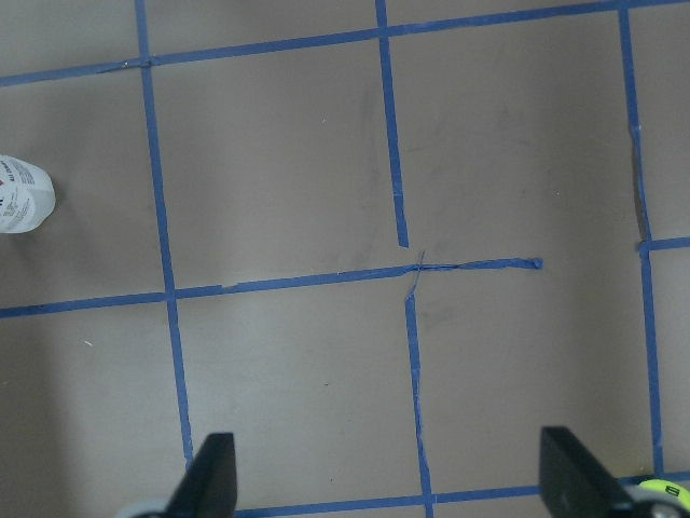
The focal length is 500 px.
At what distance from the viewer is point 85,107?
20.19 inches

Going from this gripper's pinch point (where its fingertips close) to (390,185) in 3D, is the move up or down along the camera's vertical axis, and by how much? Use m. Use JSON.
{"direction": "up", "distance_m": 0.134}

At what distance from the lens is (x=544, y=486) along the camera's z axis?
143 mm

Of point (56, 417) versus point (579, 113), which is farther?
point (56, 417)

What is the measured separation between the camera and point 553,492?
13.6cm

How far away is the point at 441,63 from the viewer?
0.497 m

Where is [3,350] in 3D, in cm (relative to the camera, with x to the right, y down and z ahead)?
(-36.3, 9.5, 52.8)

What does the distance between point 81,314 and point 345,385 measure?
0.937 ft

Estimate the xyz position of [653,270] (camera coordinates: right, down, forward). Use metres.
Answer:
(0.307, 0.010, 0.499)

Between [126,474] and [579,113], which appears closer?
[579,113]

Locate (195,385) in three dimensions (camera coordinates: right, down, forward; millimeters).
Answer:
(-157, 130, 522)

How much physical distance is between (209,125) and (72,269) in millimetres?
207

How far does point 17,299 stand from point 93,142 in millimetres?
183

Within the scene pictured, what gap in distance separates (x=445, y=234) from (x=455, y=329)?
97 millimetres

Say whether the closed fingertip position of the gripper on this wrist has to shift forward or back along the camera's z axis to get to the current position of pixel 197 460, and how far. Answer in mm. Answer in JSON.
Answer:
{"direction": "back", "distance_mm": 32}

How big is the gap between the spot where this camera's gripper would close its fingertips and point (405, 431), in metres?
0.377

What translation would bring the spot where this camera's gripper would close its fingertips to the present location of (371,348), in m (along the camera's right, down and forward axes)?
(0.014, 0.032, 0.353)

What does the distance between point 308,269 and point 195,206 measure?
0.435 feet

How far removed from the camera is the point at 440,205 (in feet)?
1.653

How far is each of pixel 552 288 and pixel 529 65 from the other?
22.3 cm

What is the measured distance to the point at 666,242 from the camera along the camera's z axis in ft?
1.631

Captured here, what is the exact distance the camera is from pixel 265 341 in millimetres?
517

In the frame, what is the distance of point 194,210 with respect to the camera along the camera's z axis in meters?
0.514

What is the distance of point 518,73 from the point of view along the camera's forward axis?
0.495 meters
